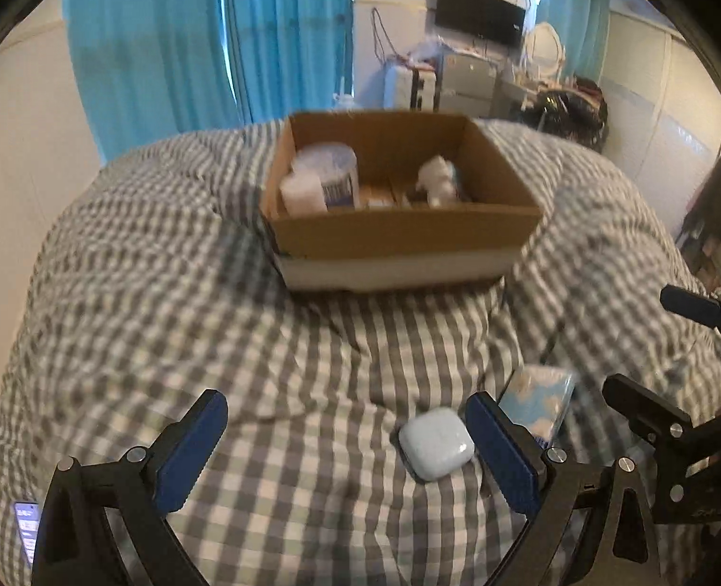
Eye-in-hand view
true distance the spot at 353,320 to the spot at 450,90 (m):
1.96
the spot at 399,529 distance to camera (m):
0.13
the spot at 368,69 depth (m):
1.69
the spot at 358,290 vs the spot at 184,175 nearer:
spot at 358,290
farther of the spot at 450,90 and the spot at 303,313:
spot at 450,90
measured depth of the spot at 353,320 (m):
0.25
